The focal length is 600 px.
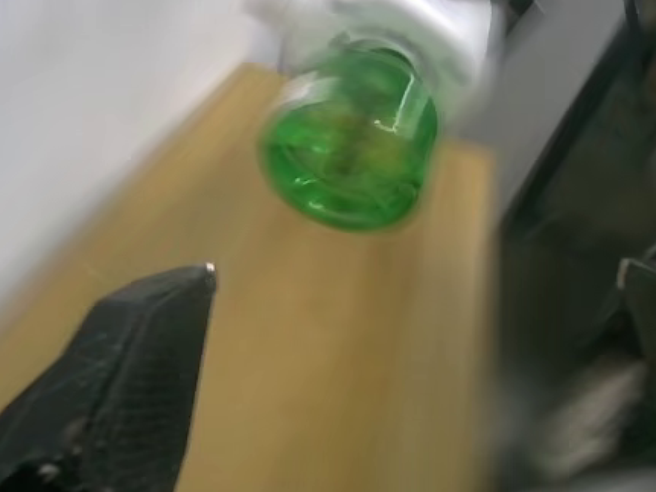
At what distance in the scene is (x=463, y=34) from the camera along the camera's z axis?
0.539ft

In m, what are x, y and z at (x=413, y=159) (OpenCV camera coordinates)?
(0.023, -0.023, 0.157)

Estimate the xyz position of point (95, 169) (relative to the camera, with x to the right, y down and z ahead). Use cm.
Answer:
(-15.9, -5.2, 42.2)

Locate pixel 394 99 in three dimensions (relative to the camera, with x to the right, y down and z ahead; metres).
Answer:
(0.018, -0.038, 0.155)

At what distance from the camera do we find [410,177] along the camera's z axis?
0.161 m

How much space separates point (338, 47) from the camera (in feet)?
0.544

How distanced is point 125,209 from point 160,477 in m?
0.415

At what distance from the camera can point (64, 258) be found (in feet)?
1.382

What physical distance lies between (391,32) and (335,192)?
0.046 meters

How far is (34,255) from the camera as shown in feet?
1.279

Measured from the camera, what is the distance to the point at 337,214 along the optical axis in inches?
6.73

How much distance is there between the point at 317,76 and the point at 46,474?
123 mm

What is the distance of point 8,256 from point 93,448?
0.347 m

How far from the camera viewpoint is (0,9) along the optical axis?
298mm

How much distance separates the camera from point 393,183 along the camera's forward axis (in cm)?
16.3

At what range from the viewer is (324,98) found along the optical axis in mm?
151
